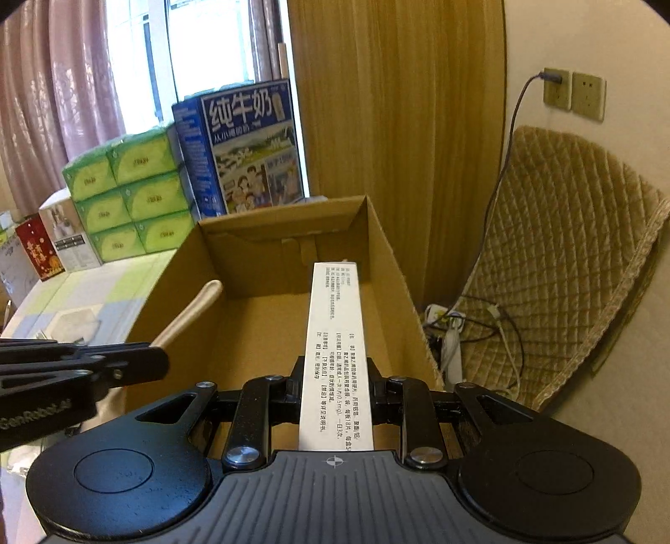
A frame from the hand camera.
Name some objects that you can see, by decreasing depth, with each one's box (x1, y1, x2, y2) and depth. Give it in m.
green tissue pack: [136, 210, 195, 253], 0.548 m
green tissue pack: [91, 223, 146, 262], 0.544 m
green tissue pack: [121, 169, 193, 221], 0.496 m
green tissue pack: [75, 188, 131, 234], 0.493 m
blue milk carton box: [173, 80, 304, 216], 0.489 m
green tissue pack: [108, 124, 183, 185], 0.440 m
green tissue pack: [62, 141, 117, 202], 0.435 m
beige quilted chair cover: [462, 126, 670, 409], 0.431 m
wall power socket: [543, 68, 572, 110], 0.421 m
brown cardboard box: [126, 197, 441, 411], 0.391 m
white product box: [299, 262, 374, 451], 0.094 m

